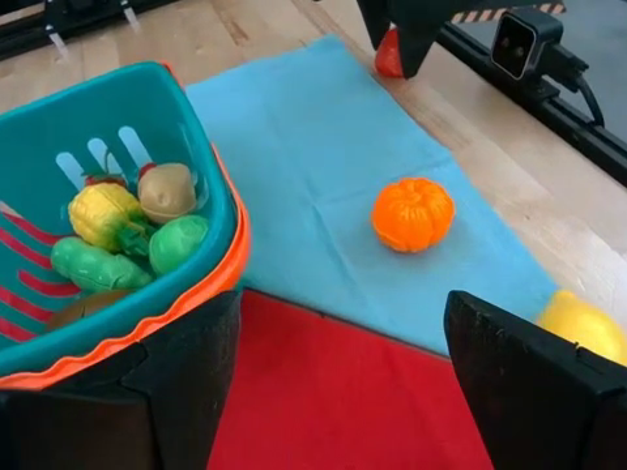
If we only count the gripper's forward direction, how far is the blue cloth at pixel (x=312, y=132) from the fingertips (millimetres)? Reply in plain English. Looking down the gripper's axis, the fingertips are behind the blue cloth at pixel (x=312, y=132) by 297 millimetres.
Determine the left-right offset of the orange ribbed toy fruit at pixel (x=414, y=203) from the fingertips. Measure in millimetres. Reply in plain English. The TCP must translate sideways to align with the orange ribbed toy fruit at pixel (x=414, y=203), by 57 millimetres to the right.
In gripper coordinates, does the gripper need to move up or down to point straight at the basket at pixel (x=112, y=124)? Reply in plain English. In gripper coordinates, pointing straight at the basket at pixel (x=112, y=124) requires the gripper to move up.
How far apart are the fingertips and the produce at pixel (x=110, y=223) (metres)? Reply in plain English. Distance from the claw tips to the produce at pixel (x=110, y=223) is estimated at 0.246 metres.
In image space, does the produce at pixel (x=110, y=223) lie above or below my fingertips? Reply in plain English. In the image, the produce at pixel (x=110, y=223) is above the fingertips.
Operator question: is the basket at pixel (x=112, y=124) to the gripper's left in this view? yes
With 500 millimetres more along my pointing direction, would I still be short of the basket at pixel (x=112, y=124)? no
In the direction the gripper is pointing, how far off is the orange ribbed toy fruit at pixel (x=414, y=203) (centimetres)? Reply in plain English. The approach depth from the fingertips to the orange ribbed toy fruit at pixel (x=414, y=203) is about 16.4 centimetres.
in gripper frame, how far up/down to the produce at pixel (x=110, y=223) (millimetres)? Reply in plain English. The gripper's vertical error to the produce at pixel (x=110, y=223), expressed in its own frame, is 36 millimetres down.
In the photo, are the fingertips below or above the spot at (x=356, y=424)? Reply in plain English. The fingertips appear above the spot at (x=356, y=424) in the photo.
